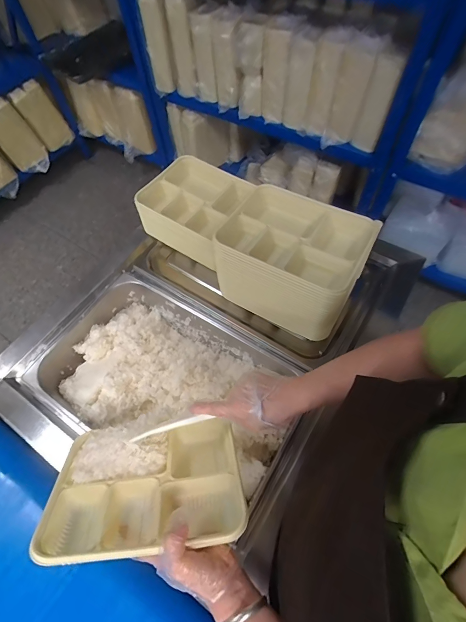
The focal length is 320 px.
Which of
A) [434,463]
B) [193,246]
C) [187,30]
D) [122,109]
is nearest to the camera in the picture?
[434,463]

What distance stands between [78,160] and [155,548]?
6.923 ft

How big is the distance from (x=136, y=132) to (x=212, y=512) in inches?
73.74

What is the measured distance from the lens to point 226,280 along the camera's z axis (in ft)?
2.03

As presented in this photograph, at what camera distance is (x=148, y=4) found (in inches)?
47.31

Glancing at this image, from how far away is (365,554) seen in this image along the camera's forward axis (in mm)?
207

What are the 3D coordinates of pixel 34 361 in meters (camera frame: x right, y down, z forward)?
(-0.410, 0.103, 0.664)

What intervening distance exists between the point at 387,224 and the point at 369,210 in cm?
29.6

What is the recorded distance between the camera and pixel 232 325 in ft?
2.26

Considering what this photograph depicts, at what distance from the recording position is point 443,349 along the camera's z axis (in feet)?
1.09

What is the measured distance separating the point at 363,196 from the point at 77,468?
59.78 inches

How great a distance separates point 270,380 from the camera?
17.84 inches

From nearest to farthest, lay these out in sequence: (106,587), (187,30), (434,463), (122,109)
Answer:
1. (434,463)
2. (106,587)
3. (187,30)
4. (122,109)

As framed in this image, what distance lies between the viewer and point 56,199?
1.93 m

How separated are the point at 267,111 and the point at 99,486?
1.42m

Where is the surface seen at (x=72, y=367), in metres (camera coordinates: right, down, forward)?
(-0.367, 0.129, 0.737)

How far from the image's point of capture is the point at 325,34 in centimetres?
98.0

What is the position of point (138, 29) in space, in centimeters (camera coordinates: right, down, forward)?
(-38.0, -113.7, 130.3)

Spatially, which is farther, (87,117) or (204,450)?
(87,117)

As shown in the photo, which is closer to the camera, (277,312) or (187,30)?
(277,312)

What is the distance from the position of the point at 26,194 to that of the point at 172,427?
1.94m

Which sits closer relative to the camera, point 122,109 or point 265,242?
point 265,242

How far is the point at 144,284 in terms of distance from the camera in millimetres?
749
